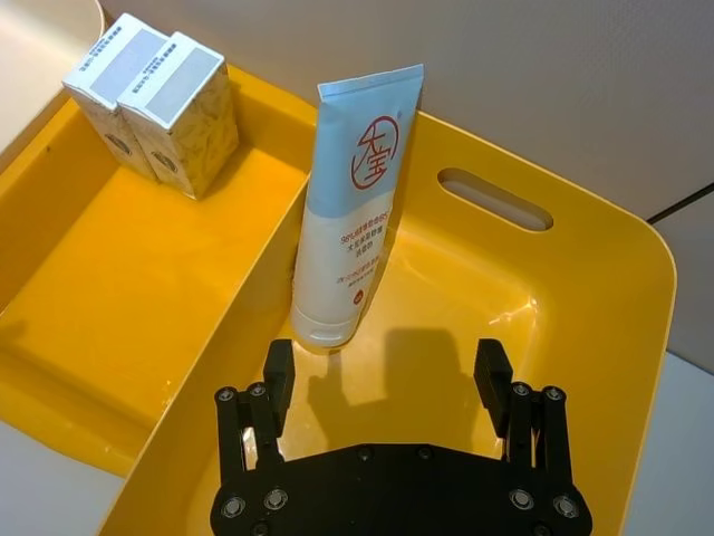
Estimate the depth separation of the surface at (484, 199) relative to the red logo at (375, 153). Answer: 8.0 cm
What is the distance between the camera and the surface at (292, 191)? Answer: 35.4 cm
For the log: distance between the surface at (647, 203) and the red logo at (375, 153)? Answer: 15.0 cm
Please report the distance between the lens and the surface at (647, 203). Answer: 23.4 cm
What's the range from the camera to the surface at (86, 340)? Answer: 30.8 cm
